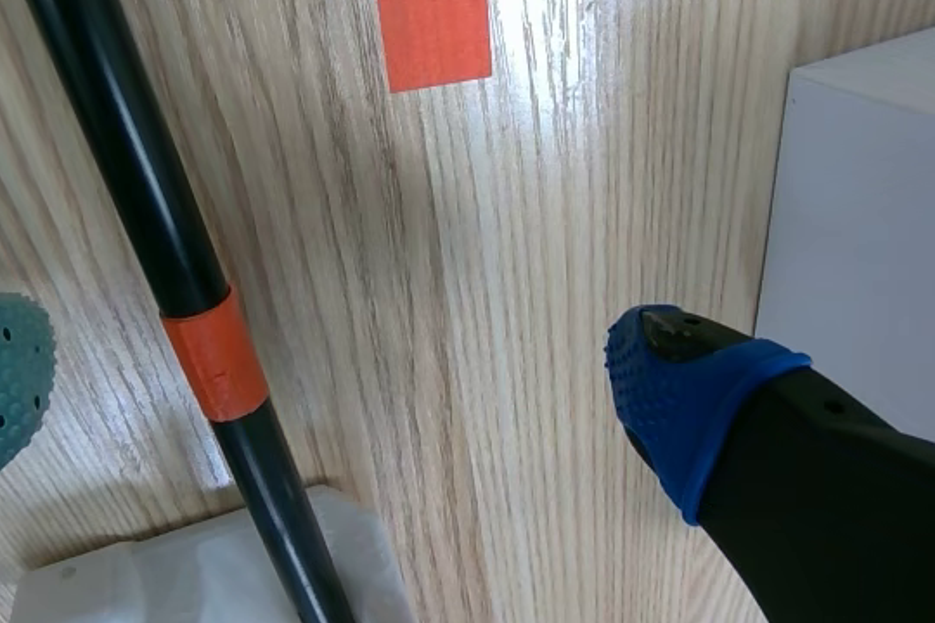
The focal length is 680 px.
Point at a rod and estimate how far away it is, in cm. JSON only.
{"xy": [158, 224], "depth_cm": 10.3}
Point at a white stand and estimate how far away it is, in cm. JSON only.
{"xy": [172, 620], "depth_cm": 14.8}
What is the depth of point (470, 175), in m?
0.140
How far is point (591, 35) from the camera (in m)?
0.131
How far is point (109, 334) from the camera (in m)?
0.138
